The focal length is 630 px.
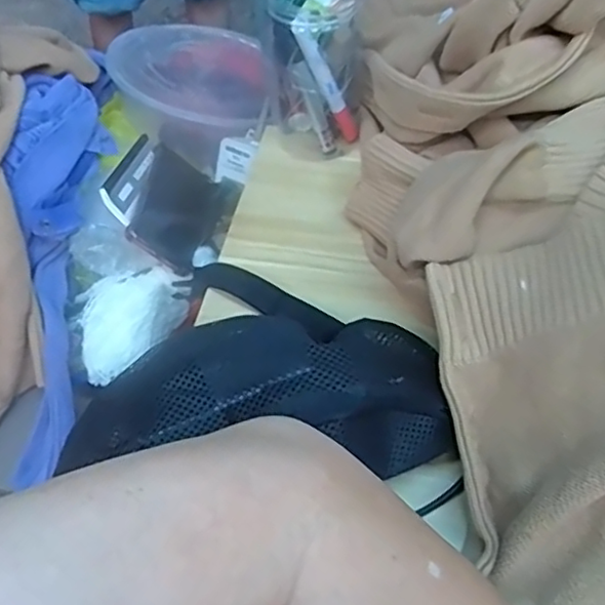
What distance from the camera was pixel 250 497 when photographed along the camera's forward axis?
22.4cm

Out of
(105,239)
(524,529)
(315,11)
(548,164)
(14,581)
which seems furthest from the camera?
(105,239)

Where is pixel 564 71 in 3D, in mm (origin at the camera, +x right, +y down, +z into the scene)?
(187, -165, 454)

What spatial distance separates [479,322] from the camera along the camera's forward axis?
42.8 cm

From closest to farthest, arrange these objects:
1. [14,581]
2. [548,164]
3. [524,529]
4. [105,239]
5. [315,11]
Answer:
[14,581] < [524,529] < [548,164] < [315,11] < [105,239]

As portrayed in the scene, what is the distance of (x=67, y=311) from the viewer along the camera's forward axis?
67.2 centimetres

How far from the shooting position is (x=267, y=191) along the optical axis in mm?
608

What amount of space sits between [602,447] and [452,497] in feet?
0.39

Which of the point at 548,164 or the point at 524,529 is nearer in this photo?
the point at 524,529

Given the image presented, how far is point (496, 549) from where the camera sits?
0.38 metres

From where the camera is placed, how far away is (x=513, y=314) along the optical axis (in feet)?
1.35

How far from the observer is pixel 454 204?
0.44m

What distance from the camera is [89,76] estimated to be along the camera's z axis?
72.5cm

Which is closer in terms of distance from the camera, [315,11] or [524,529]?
[524,529]

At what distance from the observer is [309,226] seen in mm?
586

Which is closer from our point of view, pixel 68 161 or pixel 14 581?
pixel 14 581

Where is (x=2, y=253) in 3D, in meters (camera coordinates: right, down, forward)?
(-0.292, -0.047, 0.616)

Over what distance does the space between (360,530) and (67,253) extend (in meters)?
0.52

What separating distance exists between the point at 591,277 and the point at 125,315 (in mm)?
440

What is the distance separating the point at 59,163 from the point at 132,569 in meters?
0.55

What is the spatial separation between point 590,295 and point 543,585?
6.63 inches

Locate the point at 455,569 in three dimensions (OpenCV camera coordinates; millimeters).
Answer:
(62, 108, 257)

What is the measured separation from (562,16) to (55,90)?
1.617 feet
